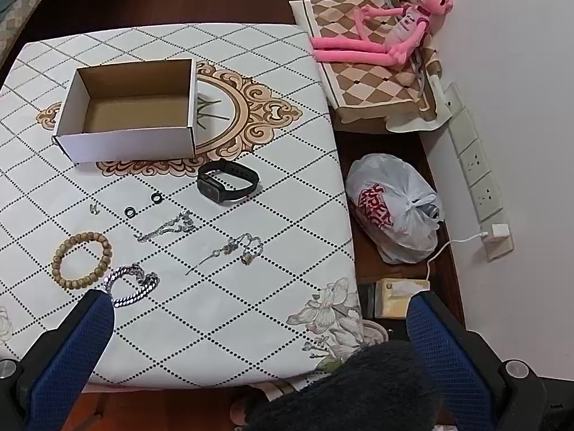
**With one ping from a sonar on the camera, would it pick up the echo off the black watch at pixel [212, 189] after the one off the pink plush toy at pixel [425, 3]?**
no

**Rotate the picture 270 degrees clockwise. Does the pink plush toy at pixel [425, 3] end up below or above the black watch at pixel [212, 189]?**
above

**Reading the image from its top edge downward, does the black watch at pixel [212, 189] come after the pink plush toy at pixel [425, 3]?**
yes

